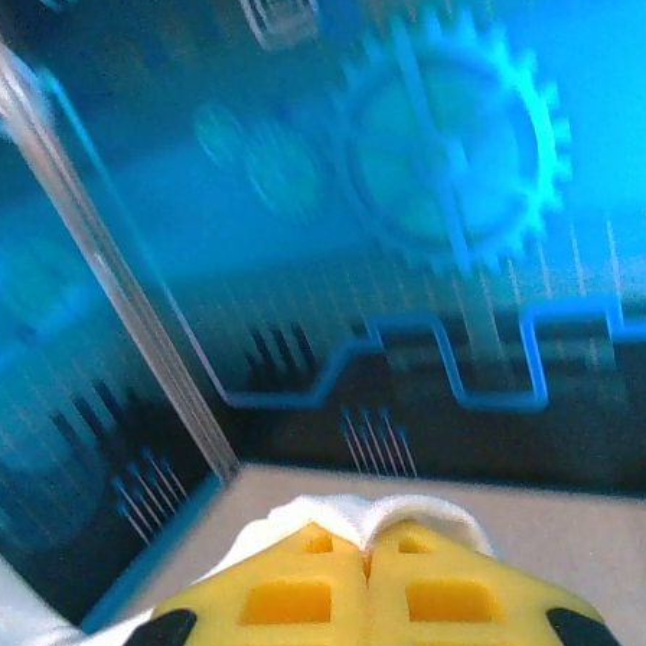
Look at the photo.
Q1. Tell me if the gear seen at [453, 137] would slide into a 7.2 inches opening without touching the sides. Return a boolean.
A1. false

